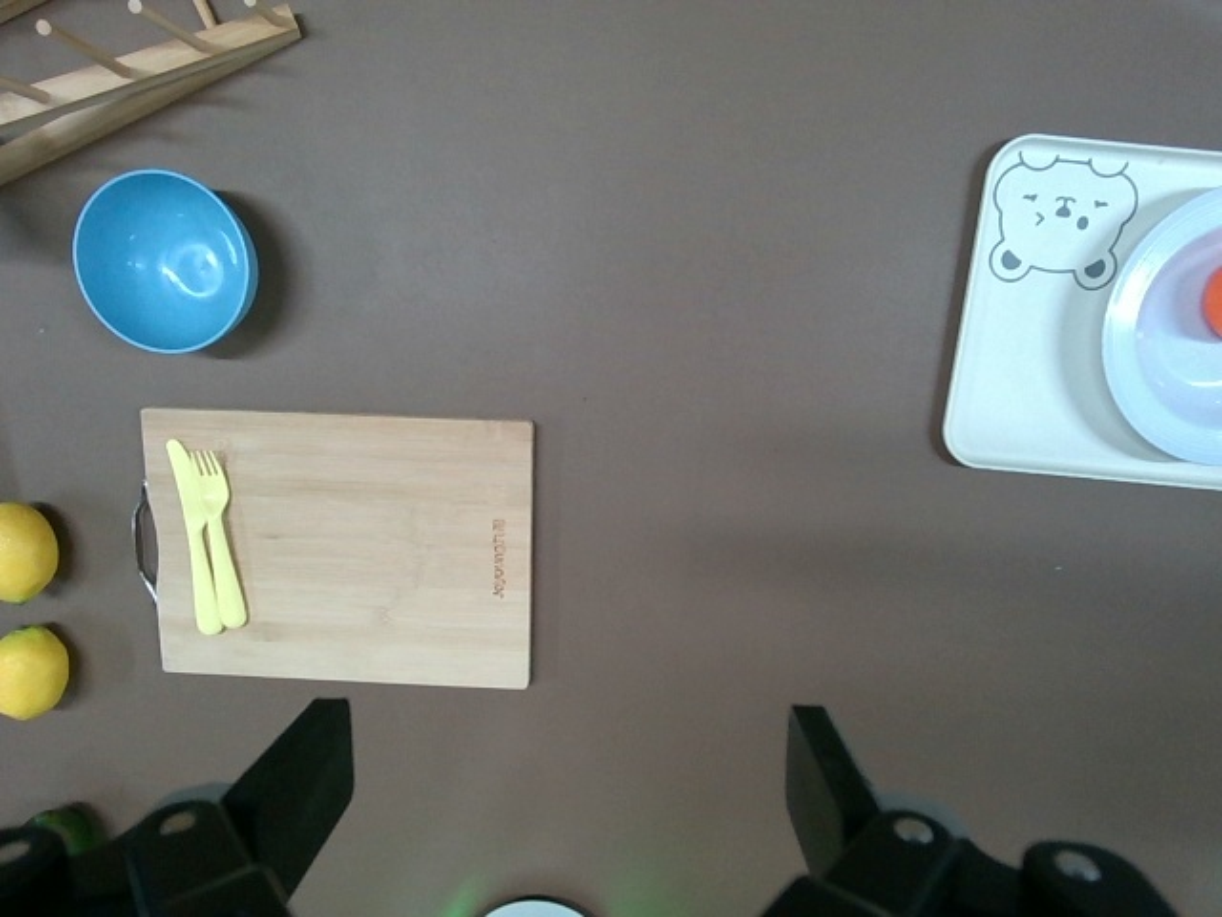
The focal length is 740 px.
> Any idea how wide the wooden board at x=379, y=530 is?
About 32.5 centimetres
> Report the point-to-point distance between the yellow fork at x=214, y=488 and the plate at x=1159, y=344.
About 79.9 centimetres
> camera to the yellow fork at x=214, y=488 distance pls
About 62.2 centimetres
